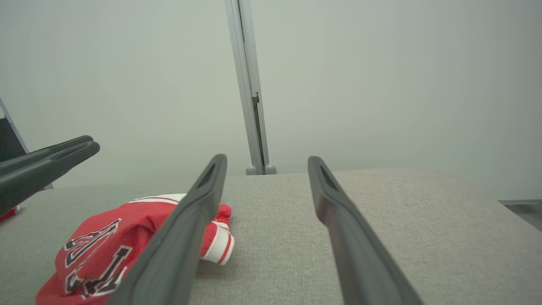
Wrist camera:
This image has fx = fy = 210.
### What's the range from the camera to the surface at (x=468, y=136)? Use a full sentence.
The distance between the lens and the surface at (x=468, y=136) is 0.614m.

### When you look at this picture and think about how far things are from the camera, which would you say is nearer, the surface at (x=335, y=214) or the surface at (x=236, y=124)? Use a full sentence.
Between the surface at (x=335, y=214) and the surface at (x=236, y=124), the one closer to the camera is the surface at (x=335, y=214).

### Who's closer to the camera, the surface at (x=418, y=249) or the surface at (x=319, y=88)? Use a full sentence.
The surface at (x=418, y=249) and the surface at (x=319, y=88) differ in depth, and the closer of them is the surface at (x=418, y=249).

### Does the camera see the surface at (x=301, y=140) from a shorter distance than the surface at (x=108, y=228)? Return a boolean.
false

### Between the surface at (x=236, y=124) and the surface at (x=319, y=88), what's the distance? Use a full sentence.
The surface at (x=236, y=124) and the surface at (x=319, y=88) are 0.282m apart.

### Determine the distance from the surface at (x=418, y=249) to the surface at (x=301, y=140). Use a full sentence.
Going straight from the surface at (x=418, y=249) to the surface at (x=301, y=140) covers 0.482m.

